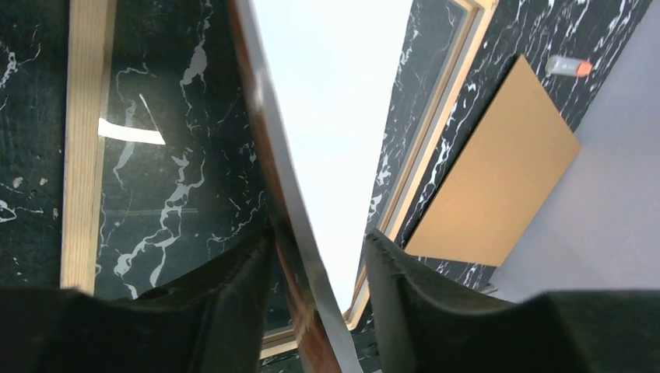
### which one is more distant the spot at (464, 52) or the spot at (356, 67)
the spot at (464, 52)

### What's the length of the vector from the spot at (254, 201) to the spot at (464, 52)? No need to be exact. Spell it out.
twenty-six centimetres

### what depth is the spot at (339, 86) at
No need to be exact. Spell it out.
twenty-nine centimetres

